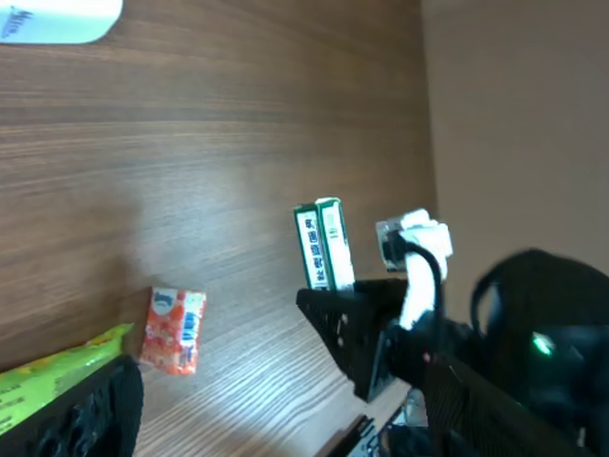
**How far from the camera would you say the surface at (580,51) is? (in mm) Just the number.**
737

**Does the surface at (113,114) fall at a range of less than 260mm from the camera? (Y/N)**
N

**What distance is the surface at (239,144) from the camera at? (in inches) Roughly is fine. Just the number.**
19

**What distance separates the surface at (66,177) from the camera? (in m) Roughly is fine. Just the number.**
0.32

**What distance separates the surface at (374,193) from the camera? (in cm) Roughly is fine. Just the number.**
72

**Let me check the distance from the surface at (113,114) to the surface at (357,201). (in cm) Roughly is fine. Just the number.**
41

